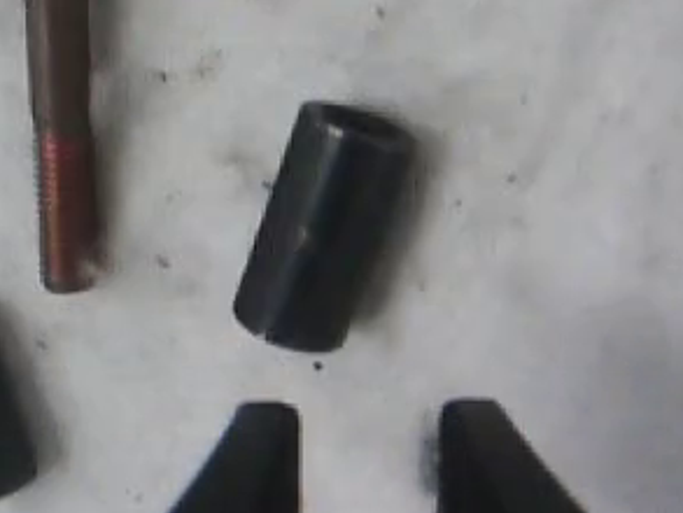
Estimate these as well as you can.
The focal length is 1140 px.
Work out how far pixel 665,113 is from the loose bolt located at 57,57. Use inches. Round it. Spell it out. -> Four inches
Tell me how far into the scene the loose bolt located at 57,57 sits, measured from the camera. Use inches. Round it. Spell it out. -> Seven inches
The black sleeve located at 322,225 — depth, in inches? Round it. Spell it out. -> Six inches
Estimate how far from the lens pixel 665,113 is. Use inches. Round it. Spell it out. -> Six inches
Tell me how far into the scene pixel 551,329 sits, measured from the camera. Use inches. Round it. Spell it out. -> Six inches
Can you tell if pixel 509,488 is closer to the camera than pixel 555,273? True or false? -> True
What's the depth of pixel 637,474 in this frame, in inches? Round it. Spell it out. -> Six inches
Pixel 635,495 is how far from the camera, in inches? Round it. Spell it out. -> Six inches
